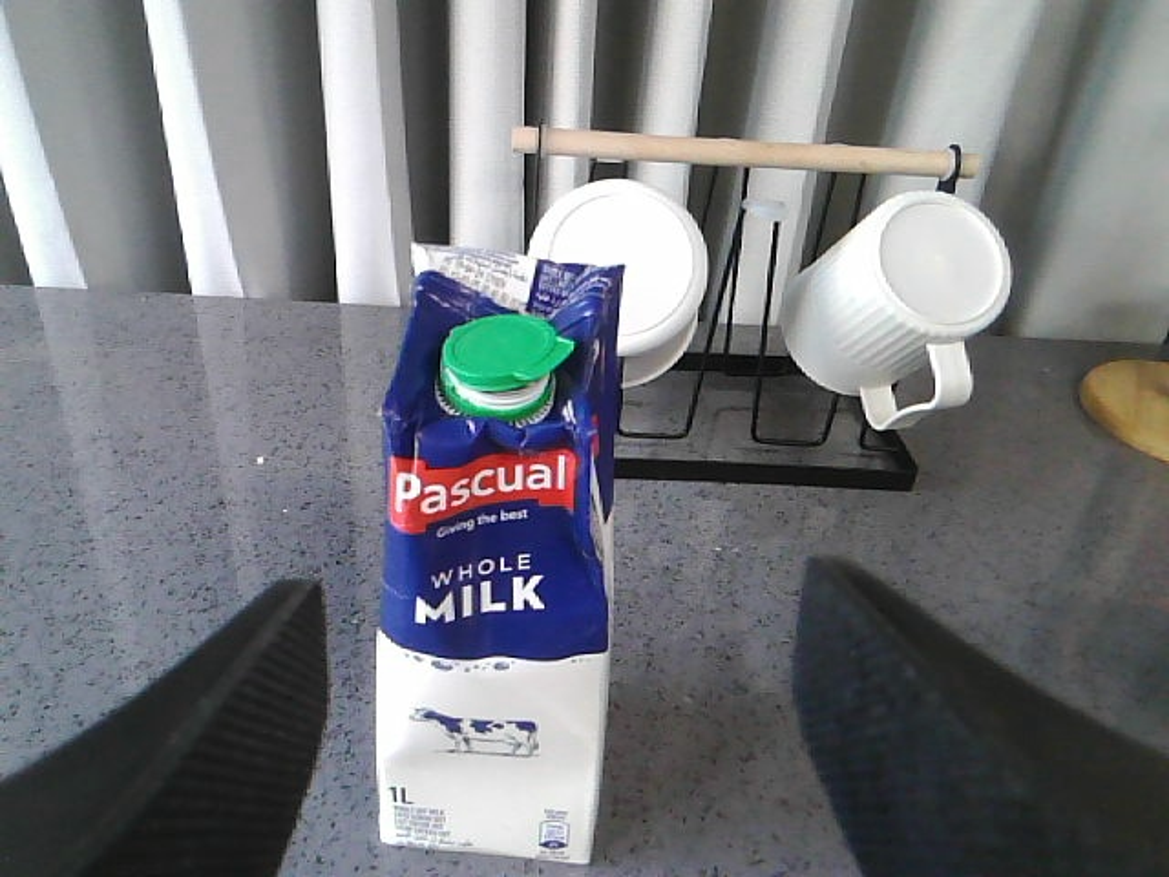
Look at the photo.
Edge to edge, how wide is the cup @ (886,306)? A rough figure will do.
about 12 cm
Could you estimate how far the cup @ (886,306) is from the camera? A rough figure will do.
about 42 cm
